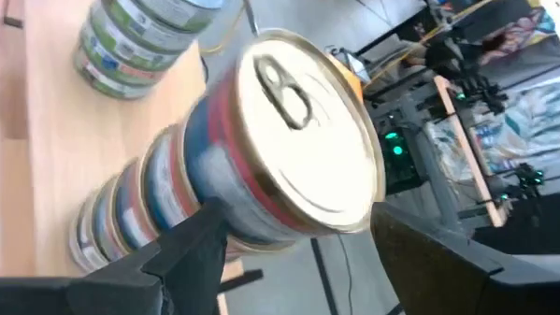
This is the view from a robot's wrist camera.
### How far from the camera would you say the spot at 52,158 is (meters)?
Approximately 0.3 meters

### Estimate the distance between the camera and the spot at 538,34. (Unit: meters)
Approximately 3.2 meters

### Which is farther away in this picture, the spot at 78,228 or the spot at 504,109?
The spot at 504,109

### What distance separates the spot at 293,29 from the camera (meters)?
Approximately 2.9 meters

